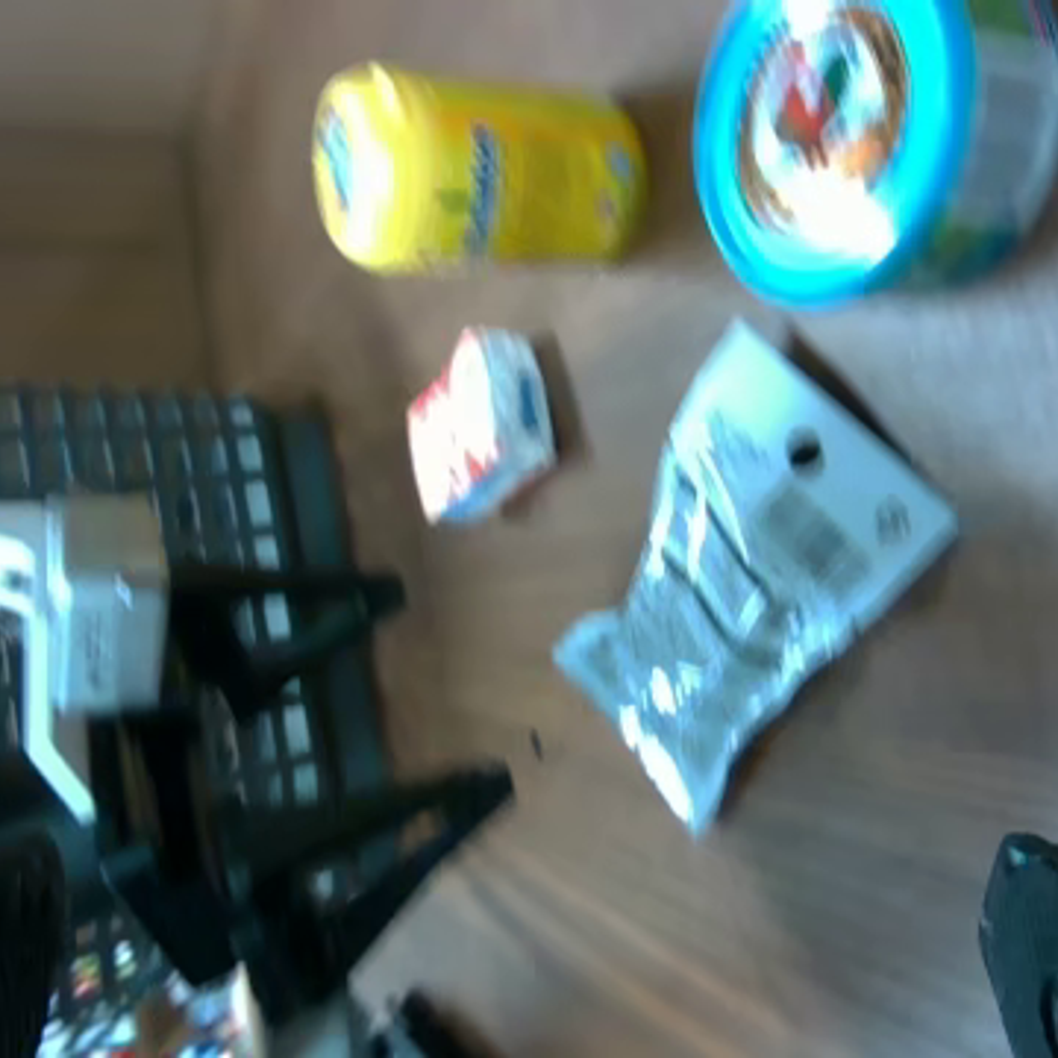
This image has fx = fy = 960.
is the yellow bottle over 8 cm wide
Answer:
No
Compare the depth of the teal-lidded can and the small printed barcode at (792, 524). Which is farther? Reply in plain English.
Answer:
It's the small printed barcode.
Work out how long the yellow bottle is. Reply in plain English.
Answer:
It comes to about 9.9 cm.
